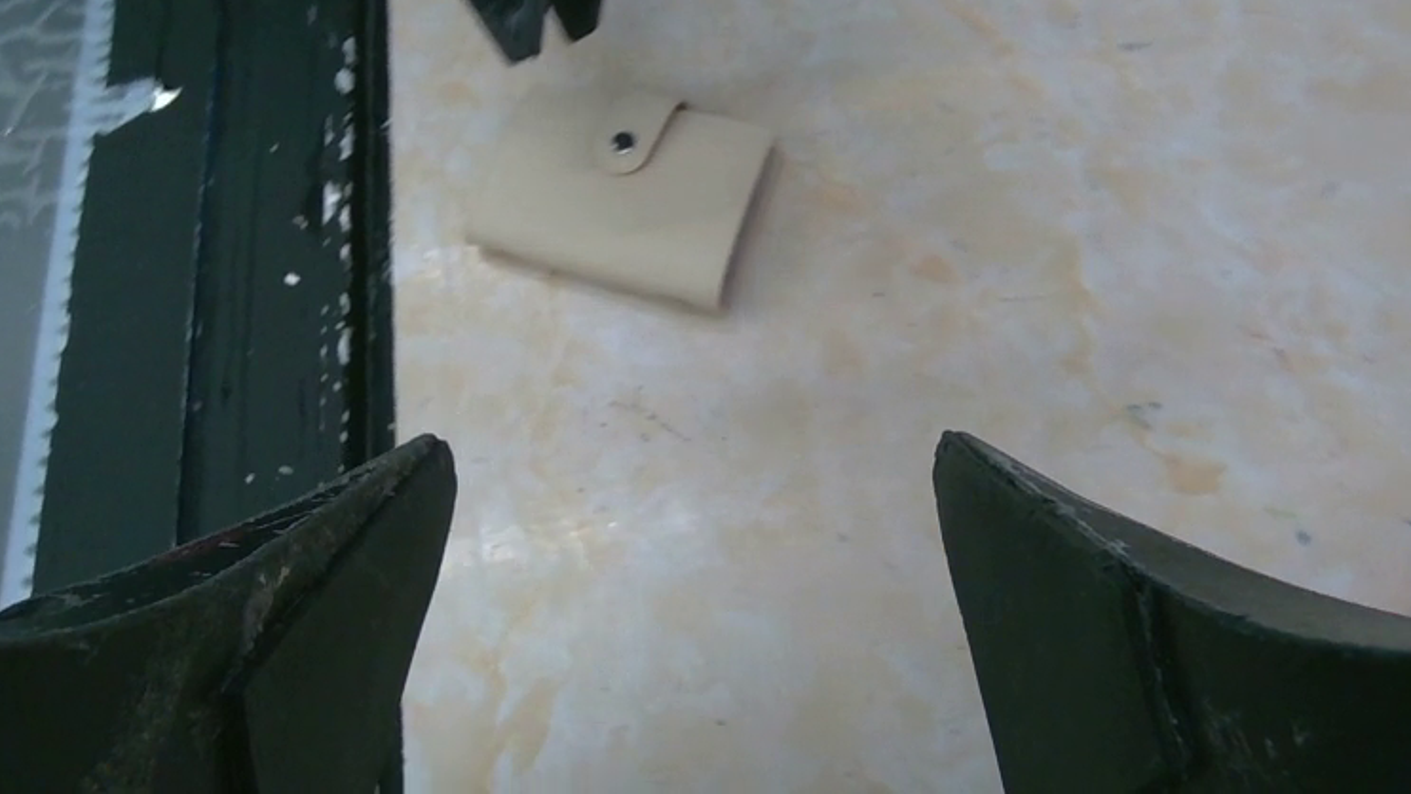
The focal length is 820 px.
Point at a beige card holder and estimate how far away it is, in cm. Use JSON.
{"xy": [616, 196], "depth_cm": 31.5}
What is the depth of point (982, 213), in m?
0.312
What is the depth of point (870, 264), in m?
0.310
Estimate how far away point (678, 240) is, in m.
0.305
